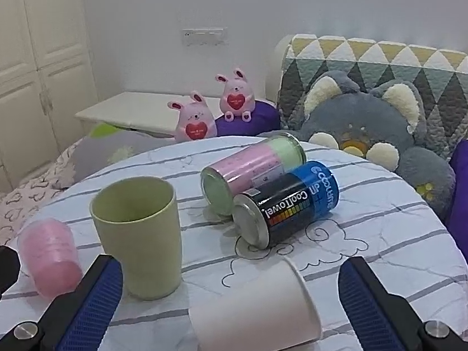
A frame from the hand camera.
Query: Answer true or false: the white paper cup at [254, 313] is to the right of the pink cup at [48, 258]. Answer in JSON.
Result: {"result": "true"}
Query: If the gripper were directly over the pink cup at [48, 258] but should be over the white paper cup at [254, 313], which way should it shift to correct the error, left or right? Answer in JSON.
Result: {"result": "right"}
